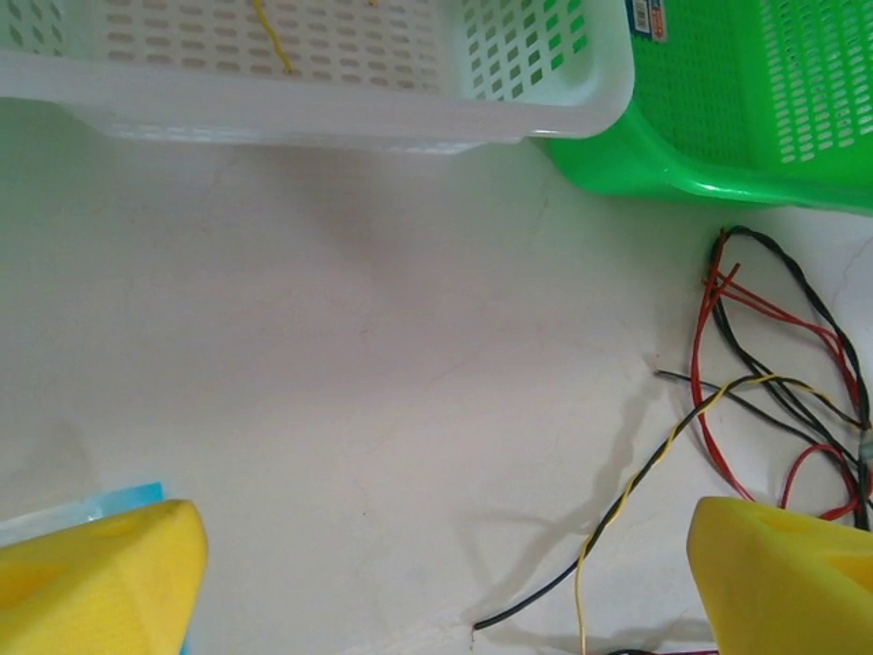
Q: Placing a thin print of this photo face up on a lightbox and looking down, which side would the small printed label @ x=644, y=26 appear on: right or left?
A: right
B: left
A: A
Q: Which side of the image, right or left, is farther from the small printed label @ x=644, y=26?
A: left
B: right
A: A
